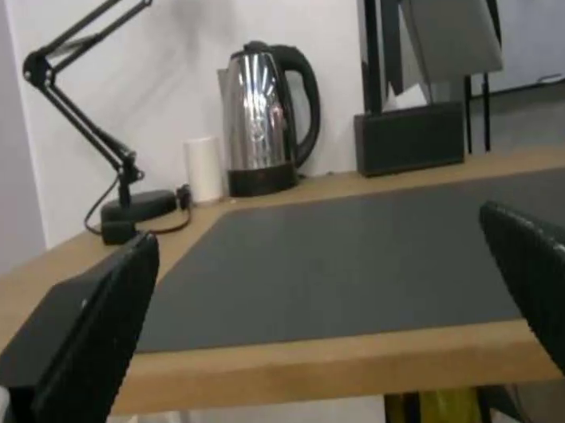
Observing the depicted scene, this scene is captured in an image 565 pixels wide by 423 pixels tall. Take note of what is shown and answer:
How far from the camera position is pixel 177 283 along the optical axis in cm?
36.1

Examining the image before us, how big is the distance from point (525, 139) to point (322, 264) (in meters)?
3.010

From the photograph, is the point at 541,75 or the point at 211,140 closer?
the point at 211,140

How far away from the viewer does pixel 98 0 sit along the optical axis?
2.918 feet

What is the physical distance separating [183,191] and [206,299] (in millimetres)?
494

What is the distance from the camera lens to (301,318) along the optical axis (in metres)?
0.265

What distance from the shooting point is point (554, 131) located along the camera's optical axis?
9.018 feet

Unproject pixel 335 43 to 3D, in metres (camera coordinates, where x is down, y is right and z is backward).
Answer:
(-0.282, 0.119, -0.860)

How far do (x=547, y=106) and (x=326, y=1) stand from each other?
2.589 m

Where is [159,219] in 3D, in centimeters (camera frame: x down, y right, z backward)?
(1.1, -22.8, -72.3)

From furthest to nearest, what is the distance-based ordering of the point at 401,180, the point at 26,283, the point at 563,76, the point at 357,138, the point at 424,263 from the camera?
the point at 563,76
the point at 357,138
the point at 401,180
the point at 26,283
the point at 424,263

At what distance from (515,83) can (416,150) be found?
7.716ft

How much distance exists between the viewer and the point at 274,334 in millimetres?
252

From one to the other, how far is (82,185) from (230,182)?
425mm

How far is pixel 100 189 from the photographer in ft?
3.173

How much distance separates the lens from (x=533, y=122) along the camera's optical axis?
2.758 metres

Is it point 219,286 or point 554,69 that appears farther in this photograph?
point 554,69

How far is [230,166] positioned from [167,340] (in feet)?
1.810

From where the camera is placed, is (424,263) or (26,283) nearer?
(424,263)

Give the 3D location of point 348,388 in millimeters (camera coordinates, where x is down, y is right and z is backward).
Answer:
(74, 36, -218)

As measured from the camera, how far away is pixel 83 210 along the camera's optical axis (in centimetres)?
98.1

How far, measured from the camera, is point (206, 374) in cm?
22.7

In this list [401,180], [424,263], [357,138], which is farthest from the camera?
[357,138]
